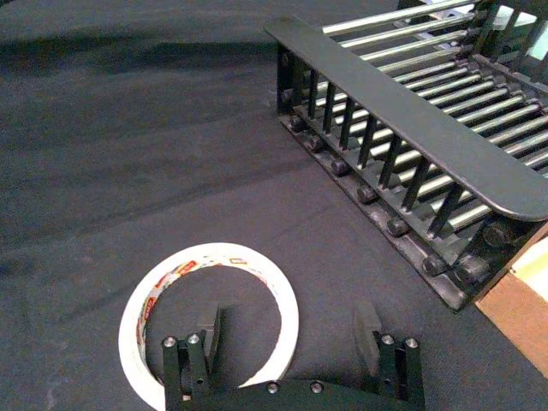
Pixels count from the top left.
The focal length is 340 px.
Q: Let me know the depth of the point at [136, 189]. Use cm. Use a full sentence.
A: The range from the camera to the point at [136, 189] is 25.8 centimeters.
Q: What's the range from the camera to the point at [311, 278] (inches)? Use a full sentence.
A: From where the picture was taken, the point at [311, 278] is about 8.0 inches away.
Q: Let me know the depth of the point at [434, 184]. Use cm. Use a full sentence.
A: From the lens, the point at [434, 184] is about 23.6 centimeters away.
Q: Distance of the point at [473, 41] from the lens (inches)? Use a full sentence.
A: In camera coordinates, the point at [473, 41] has a depth of 13.7 inches.
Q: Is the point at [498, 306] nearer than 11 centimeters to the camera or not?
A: no
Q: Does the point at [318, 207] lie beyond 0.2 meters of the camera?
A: yes
